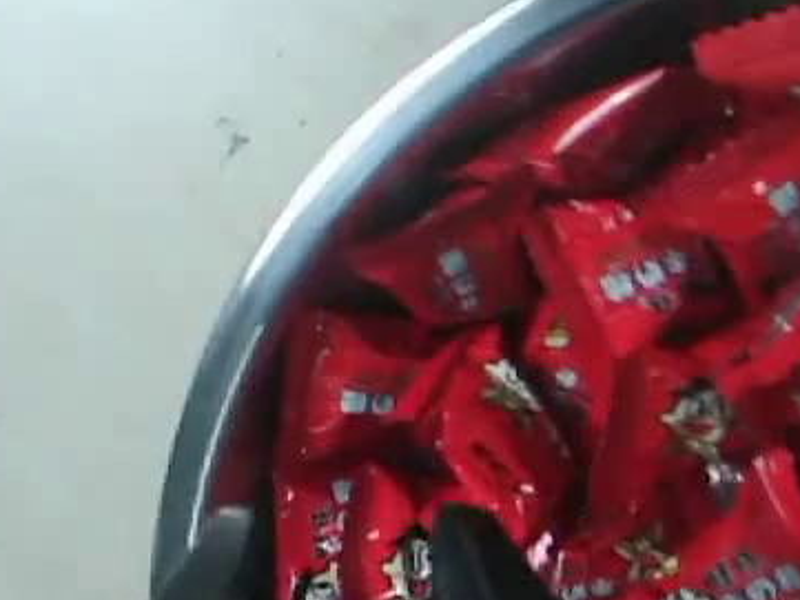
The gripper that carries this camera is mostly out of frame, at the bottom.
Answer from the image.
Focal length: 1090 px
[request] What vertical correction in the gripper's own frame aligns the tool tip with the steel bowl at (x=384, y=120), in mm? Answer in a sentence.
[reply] You'd move 38 mm up.
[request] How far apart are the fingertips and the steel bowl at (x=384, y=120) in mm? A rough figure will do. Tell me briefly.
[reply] roughly 76 mm
